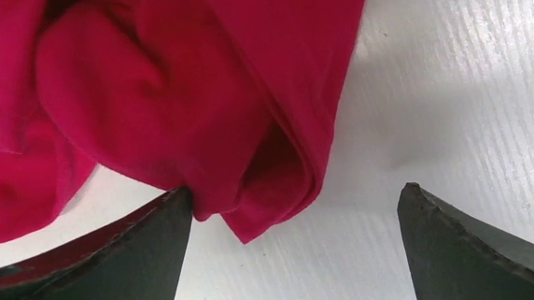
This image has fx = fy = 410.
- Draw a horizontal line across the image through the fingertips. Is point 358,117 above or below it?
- above
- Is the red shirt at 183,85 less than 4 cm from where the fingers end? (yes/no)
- no
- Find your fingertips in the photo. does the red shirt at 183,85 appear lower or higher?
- higher
